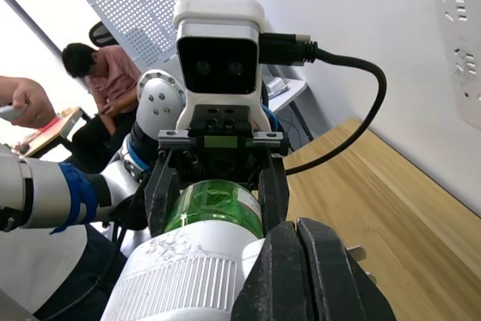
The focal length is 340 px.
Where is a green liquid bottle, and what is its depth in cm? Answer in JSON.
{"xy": [223, 200], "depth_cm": 15.1}
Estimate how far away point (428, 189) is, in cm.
49.9
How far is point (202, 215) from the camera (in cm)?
13.8
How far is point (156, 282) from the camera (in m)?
0.098
